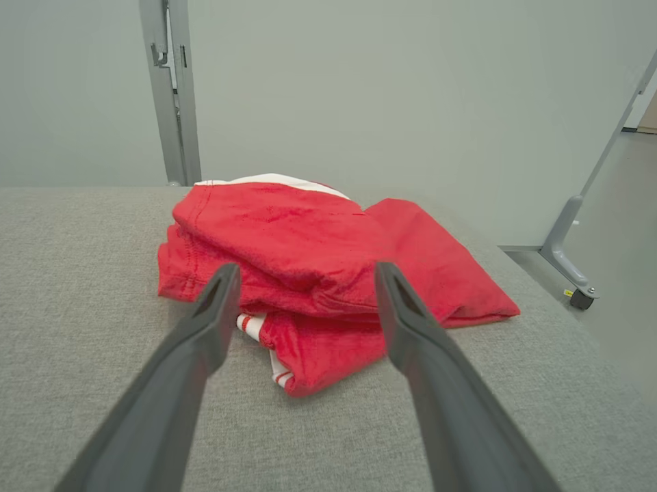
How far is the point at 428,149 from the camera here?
2.433ft

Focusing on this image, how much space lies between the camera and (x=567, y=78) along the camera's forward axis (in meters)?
0.706

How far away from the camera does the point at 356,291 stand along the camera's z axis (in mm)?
205

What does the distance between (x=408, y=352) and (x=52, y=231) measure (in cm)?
33.2

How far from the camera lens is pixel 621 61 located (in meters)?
0.706

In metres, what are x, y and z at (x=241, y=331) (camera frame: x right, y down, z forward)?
(-0.054, 0.053, 0.207)

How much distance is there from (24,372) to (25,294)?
0.072m

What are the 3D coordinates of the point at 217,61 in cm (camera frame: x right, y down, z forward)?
(-19.4, -32.6, 57.0)

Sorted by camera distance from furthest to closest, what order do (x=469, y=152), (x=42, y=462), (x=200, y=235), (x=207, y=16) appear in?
(x=469, y=152) → (x=207, y=16) → (x=200, y=235) → (x=42, y=462)

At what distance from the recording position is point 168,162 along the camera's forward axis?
0.644 m

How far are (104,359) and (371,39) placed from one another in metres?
0.637

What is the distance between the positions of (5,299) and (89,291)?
0.058m

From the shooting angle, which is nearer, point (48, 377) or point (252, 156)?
point (48, 377)

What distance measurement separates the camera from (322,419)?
0.171m

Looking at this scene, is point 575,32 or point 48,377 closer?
point 48,377

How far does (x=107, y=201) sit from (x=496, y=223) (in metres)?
0.861

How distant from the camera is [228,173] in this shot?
2.259 ft

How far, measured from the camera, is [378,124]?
0.690m

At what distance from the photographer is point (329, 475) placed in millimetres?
152

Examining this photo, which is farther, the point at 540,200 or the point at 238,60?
the point at 540,200

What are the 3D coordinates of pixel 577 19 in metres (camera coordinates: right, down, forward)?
(0.462, -0.421, 0.645)

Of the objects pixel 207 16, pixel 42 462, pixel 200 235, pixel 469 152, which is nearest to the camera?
pixel 42 462

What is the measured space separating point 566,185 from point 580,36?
0.336 metres
